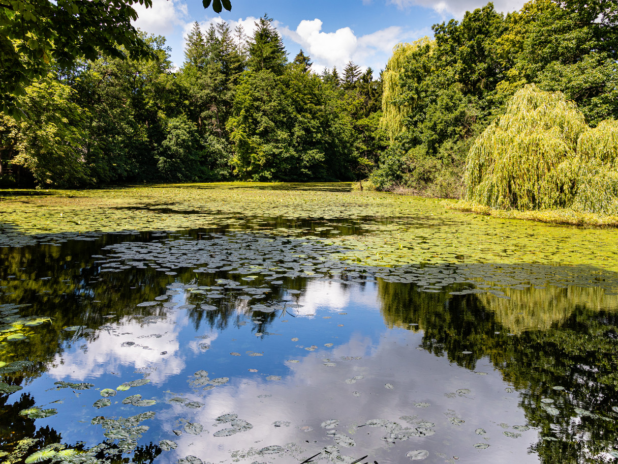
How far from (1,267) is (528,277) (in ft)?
28.2

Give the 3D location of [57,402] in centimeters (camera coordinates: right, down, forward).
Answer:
(-179, 121, 281)

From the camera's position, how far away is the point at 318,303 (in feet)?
17.5

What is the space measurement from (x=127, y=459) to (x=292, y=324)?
244 centimetres

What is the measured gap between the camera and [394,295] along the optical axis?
18.8 feet

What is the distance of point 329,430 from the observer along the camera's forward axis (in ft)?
8.65

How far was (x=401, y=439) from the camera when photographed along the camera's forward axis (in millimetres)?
2560

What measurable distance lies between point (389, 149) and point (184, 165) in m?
21.8

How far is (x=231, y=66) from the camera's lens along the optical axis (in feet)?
157

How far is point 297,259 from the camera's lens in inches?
296

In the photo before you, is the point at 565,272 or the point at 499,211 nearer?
the point at 565,272

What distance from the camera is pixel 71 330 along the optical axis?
4.10m

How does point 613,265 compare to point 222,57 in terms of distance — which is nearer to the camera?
point 613,265

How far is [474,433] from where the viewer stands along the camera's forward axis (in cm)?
266

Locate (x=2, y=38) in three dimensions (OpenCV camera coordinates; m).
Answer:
(-3.88, -2.44, 4.91)

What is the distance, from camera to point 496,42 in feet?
80.8

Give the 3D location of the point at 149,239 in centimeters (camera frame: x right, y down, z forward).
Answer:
(-372, 17, 922)

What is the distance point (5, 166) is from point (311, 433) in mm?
31480

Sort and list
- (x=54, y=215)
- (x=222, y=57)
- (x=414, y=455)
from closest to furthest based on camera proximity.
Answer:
(x=414, y=455) → (x=54, y=215) → (x=222, y=57)

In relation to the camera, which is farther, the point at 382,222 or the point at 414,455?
the point at 382,222

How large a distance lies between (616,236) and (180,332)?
1135 cm

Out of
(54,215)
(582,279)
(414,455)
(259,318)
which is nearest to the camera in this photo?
(414,455)

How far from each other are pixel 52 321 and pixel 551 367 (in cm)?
501
